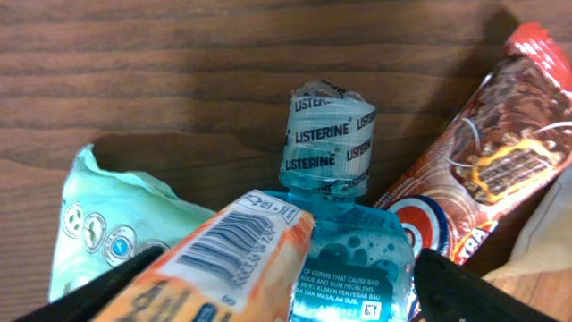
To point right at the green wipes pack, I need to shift 0.057m left and 0.010m up.
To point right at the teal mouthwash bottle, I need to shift 0.022m right and 0.001m down.
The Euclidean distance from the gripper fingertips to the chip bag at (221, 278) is 0.040m.
